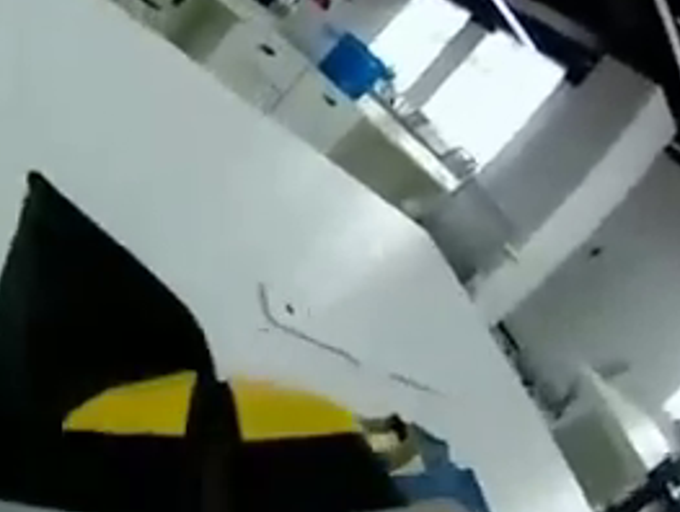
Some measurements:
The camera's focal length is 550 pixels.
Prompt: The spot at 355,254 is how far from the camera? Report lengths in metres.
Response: 0.787

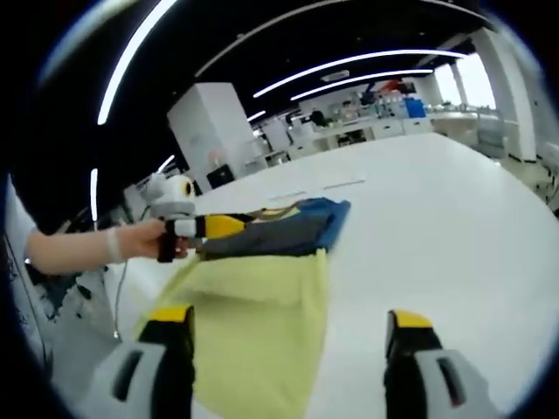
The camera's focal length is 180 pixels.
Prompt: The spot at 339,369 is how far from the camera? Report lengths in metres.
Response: 0.114

